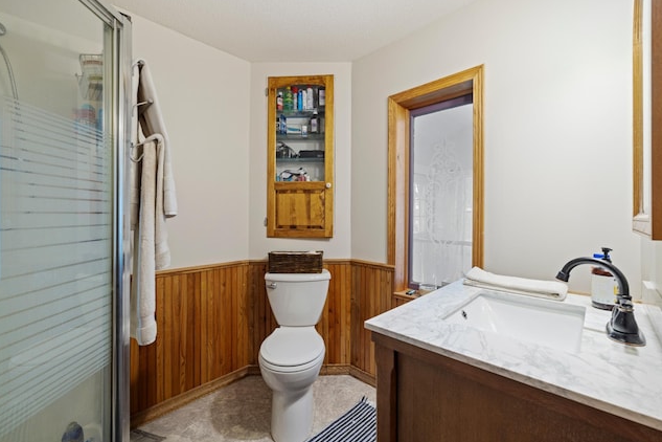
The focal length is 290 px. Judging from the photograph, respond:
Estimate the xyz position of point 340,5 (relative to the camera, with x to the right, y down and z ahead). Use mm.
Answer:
(51, -1210, 1657)

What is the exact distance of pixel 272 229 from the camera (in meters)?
2.24

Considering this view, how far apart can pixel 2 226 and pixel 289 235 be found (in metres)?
1.54

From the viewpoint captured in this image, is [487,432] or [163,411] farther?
[163,411]

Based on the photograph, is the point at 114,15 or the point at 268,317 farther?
the point at 268,317

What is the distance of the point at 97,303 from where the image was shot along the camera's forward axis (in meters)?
1.09

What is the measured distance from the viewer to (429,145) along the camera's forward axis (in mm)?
2005

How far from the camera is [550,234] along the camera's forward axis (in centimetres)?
137

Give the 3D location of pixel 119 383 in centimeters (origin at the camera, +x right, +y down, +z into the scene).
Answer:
(-82, 63, 114)

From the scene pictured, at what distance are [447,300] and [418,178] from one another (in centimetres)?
107

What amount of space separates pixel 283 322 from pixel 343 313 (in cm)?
49

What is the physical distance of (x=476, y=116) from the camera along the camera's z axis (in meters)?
1.60

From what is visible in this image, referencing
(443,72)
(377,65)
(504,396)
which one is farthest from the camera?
(377,65)

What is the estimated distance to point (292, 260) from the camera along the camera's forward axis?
80.5 inches

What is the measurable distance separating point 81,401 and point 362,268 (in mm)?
1616

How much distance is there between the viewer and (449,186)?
1881 millimetres

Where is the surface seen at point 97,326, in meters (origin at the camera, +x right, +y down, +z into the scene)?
(-0.87, 0.39, 1.09)

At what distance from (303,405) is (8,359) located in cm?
122

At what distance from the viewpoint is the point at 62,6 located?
990 millimetres

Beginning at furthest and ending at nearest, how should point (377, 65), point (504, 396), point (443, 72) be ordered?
point (377, 65) > point (443, 72) > point (504, 396)

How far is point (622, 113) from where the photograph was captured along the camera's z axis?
3.92ft

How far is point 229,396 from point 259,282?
77 cm

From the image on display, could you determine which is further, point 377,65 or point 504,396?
point 377,65
